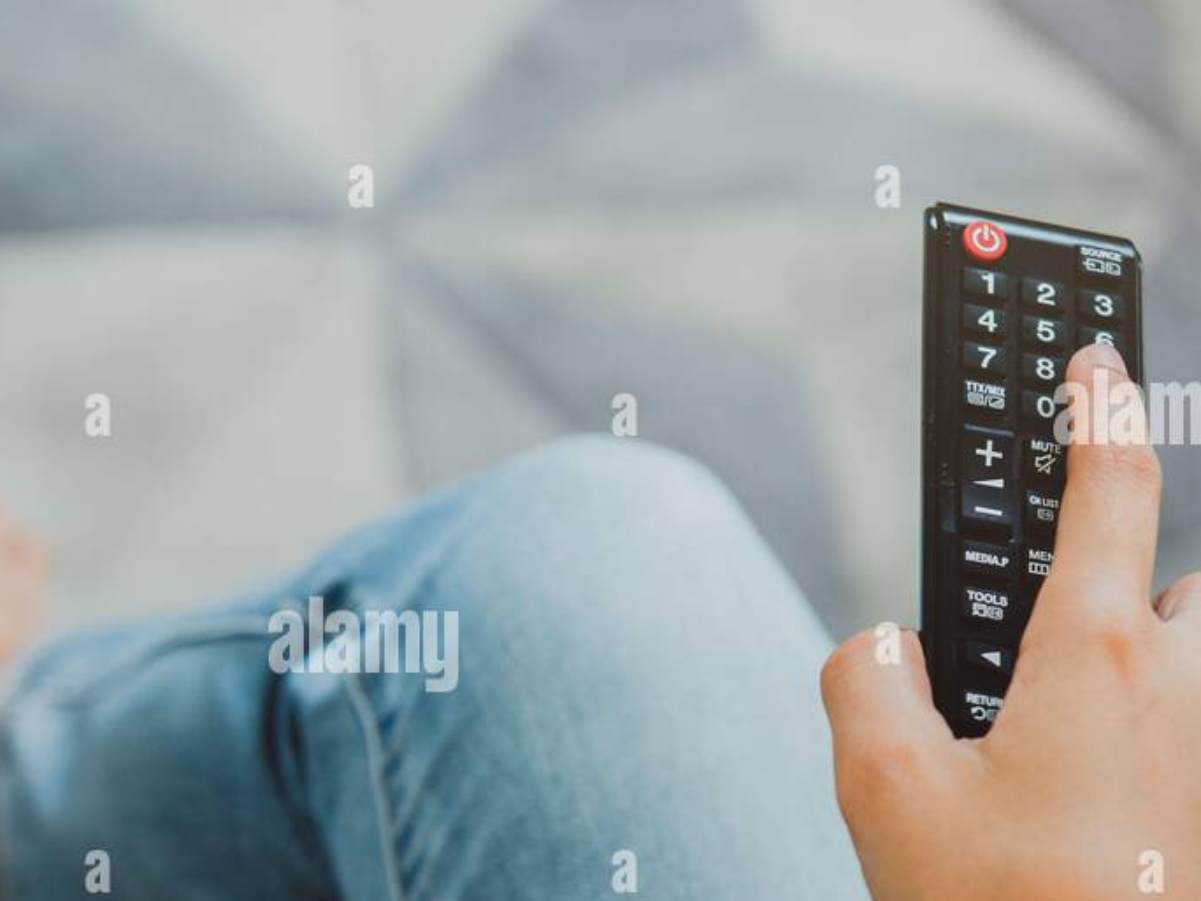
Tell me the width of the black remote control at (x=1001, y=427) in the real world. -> 5.3 cm or so.
